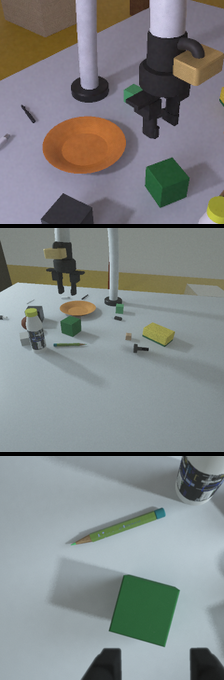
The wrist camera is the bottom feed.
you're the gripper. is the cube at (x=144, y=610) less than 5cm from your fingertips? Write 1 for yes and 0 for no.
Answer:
0
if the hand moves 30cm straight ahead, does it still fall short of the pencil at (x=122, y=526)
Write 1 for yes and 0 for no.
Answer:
0
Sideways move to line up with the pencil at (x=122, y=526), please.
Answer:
Estimate: 3.3cm to the left.
